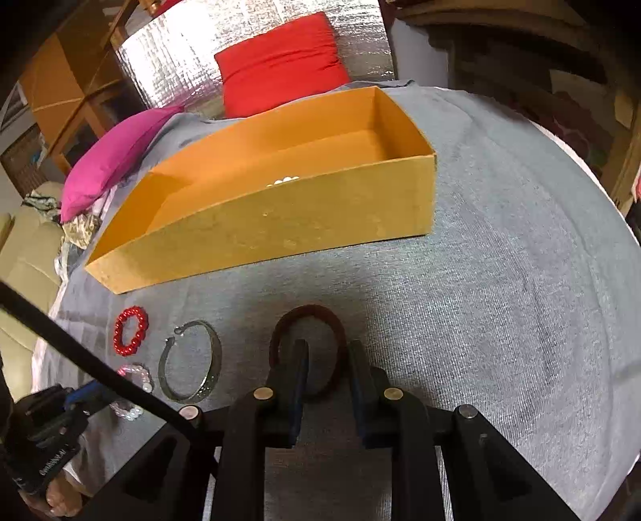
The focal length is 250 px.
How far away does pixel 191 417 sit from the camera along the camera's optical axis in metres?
0.063

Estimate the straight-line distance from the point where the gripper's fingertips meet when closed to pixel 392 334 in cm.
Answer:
3.7

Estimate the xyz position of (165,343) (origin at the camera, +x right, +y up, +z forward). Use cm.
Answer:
(-13.1, -5.0, 16.7)

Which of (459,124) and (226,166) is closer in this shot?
(459,124)

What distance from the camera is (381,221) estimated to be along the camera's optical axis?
150mm

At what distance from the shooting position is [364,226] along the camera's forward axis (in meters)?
0.154

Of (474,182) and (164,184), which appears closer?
(474,182)

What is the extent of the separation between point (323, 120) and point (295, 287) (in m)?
0.229

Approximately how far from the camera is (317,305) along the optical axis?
0.151m

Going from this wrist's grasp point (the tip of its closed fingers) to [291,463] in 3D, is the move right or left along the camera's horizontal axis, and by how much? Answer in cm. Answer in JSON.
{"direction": "left", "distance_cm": 1.8}

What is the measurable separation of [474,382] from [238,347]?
0.141 meters

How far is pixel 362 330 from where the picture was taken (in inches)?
5.37

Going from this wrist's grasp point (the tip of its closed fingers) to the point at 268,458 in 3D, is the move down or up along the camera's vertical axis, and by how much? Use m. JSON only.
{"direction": "down", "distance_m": 0.058}

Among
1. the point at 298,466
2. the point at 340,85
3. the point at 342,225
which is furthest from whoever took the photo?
the point at 340,85

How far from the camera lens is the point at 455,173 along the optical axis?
190 mm

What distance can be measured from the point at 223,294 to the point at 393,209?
0.136m

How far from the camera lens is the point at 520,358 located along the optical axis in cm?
10.1

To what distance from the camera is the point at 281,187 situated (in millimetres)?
128

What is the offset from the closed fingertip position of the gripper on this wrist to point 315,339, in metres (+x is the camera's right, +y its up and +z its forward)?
(-0.007, 0.003, 0.011)

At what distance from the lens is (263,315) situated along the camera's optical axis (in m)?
0.158

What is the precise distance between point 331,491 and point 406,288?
123 mm

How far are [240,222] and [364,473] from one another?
0.161 meters

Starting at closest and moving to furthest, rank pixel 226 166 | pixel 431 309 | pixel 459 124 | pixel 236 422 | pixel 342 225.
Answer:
pixel 236 422
pixel 431 309
pixel 342 225
pixel 459 124
pixel 226 166

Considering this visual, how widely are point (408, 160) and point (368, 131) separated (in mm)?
201

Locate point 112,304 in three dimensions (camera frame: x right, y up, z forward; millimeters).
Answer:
(-277, -29, 232)

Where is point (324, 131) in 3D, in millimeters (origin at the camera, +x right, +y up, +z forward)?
(0, 194, 273)

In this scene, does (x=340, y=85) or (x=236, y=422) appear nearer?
(x=236, y=422)
